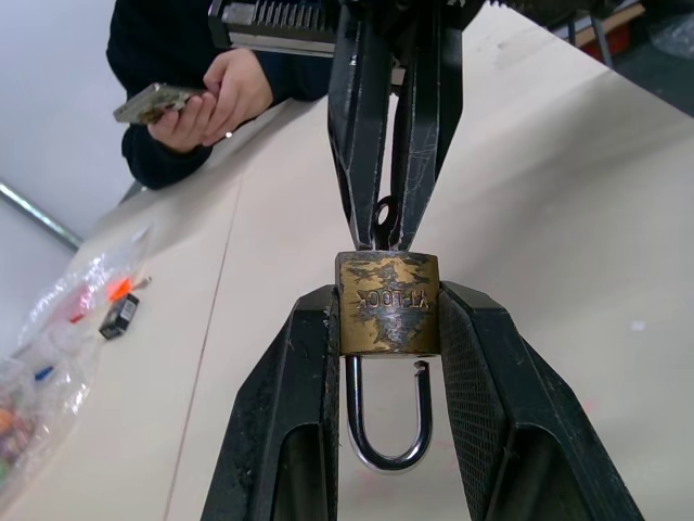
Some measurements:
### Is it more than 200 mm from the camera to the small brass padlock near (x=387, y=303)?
no

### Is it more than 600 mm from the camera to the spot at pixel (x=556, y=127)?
no

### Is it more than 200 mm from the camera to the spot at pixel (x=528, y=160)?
yes

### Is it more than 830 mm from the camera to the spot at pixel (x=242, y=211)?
no

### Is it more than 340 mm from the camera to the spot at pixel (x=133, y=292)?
yes

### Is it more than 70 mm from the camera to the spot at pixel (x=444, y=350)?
yes

